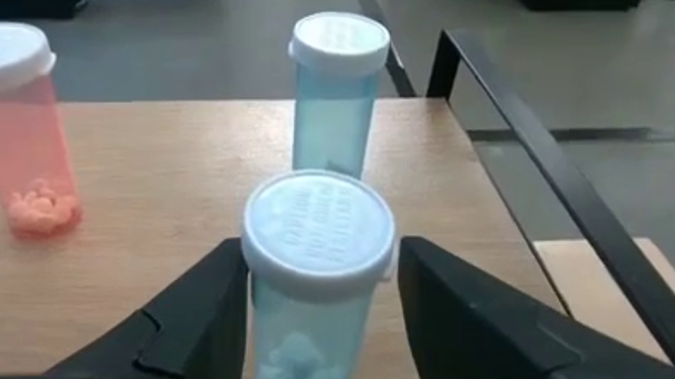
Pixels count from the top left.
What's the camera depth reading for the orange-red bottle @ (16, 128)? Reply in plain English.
138 millimeters.
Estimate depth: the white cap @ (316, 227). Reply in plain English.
The camera is 93 millimeters from the white cap @ (316, 227).
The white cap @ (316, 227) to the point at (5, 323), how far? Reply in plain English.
approx 105 millimeters
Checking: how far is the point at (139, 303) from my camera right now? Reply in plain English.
154 millimeters from the camera.
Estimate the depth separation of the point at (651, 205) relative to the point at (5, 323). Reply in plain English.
1690 millimeters more distance.
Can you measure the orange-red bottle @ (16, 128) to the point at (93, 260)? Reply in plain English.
About 46 millimeters, straight-line.
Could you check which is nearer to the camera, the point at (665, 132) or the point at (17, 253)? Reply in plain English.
The point at (17, 253) is closest.
